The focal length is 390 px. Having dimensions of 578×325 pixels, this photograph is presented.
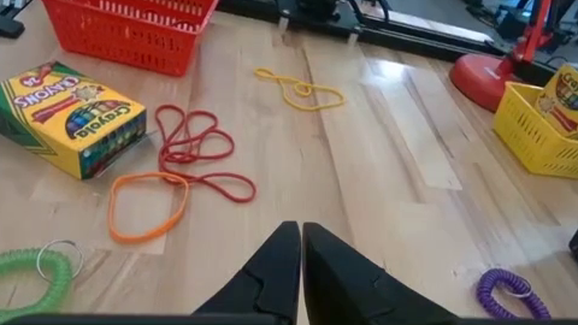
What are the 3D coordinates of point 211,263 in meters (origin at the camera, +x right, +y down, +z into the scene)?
(-0.051, 0.066, 0.251)

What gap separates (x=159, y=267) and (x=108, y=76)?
22.0cm

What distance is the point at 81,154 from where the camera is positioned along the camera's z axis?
0.842ft

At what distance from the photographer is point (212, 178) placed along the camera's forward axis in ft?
1.010

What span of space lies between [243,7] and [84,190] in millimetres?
385

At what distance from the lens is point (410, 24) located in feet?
2.238

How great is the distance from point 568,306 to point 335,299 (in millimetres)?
334

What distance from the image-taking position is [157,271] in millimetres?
236

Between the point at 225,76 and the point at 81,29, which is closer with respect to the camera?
the point at 81,29

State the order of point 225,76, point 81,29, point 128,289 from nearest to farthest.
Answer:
point 128,289 < point 81,29 < point 225,76

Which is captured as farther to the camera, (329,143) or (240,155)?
(329,143)

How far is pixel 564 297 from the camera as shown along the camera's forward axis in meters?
0.319

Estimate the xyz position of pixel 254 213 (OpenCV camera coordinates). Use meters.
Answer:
(-0.026, 0.039, 0.293)

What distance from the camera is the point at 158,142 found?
1.054 feet

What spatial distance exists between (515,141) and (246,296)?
48.3 centimetres

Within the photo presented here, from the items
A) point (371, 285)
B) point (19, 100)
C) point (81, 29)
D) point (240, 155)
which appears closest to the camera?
point (371, 285)

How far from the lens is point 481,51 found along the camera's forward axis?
27.31 inches

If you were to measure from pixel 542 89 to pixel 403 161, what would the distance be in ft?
0.744

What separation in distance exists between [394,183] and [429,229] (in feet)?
0.177

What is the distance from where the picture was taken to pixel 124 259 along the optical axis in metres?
0.236

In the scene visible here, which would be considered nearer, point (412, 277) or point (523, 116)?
point (412, 277)

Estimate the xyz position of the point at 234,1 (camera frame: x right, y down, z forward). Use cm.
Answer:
(-7.8, -22.7, 55.0)

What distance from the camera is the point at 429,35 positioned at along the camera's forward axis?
676 millimetres
